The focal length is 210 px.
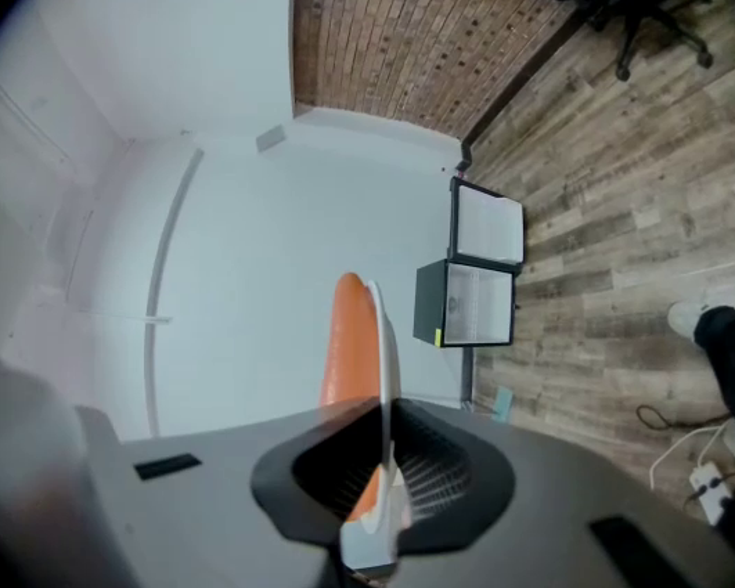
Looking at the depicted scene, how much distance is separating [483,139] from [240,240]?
1.881m

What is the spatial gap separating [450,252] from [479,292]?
0.290 meters

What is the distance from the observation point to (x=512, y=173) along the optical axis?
3.276 feet

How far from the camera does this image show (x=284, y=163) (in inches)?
50.67

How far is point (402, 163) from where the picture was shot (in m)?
1.434

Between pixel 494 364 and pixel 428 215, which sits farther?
pixel 428 215

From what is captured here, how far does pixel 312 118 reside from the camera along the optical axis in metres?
1.213

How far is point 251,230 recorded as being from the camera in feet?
3.938

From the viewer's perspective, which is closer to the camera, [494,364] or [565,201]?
[565,201]

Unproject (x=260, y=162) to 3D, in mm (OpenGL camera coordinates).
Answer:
(-766, 909, -1261)

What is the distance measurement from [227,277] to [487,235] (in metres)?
1.455

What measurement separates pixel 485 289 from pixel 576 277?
447 mm

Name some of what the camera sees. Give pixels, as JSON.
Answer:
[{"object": "plate", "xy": [381, 352]}, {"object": "carrot", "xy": [352, 343]}]

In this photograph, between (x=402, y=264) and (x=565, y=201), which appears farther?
(x=402, y=264)

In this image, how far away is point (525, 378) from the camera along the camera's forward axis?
87.2 centimetres

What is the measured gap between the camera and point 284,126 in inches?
47.77

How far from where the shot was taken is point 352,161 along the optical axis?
1.368 m

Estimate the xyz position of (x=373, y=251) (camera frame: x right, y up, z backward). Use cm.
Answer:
(3.3, 27.2, -130.5)
